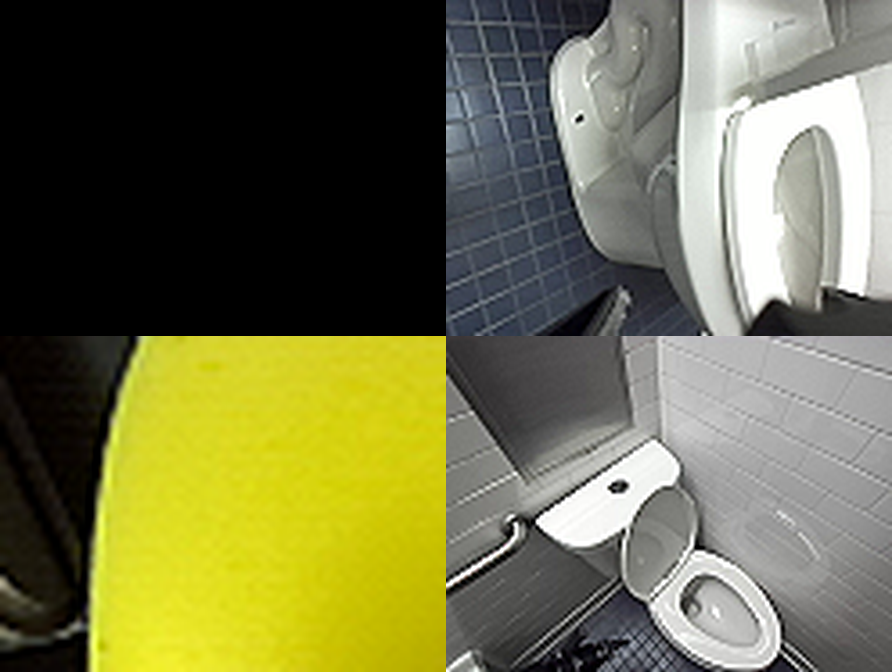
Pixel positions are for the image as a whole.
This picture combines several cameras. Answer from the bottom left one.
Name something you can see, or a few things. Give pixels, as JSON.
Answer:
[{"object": "sponge", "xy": [422, 517]}]

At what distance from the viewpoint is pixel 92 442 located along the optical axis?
29.3 centimetres

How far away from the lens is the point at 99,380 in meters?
0.296

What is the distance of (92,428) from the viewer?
0.295 metres

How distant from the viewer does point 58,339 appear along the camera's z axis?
0.291 metres

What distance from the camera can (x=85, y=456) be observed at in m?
0.292

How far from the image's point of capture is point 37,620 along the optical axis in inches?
10.83

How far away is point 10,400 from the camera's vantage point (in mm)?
275

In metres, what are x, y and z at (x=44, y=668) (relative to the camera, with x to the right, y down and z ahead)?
(-0.101, 0.093, 0.330)

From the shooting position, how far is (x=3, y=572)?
0.855ft
